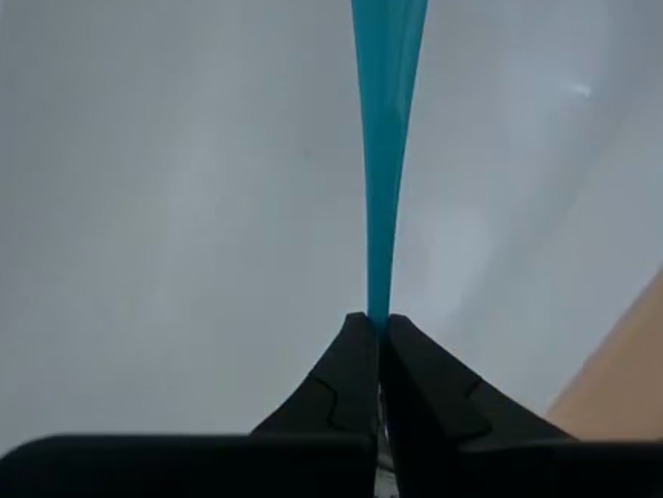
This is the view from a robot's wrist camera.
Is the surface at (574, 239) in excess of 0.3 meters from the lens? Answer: no
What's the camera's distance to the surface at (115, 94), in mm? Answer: about 173 millimeters
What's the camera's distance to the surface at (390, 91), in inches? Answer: about 3.6 inches
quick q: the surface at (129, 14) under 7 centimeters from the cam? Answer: no
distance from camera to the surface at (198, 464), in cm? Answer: about 3.4 centimeters
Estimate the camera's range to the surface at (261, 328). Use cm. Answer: about 19.6 centimeters
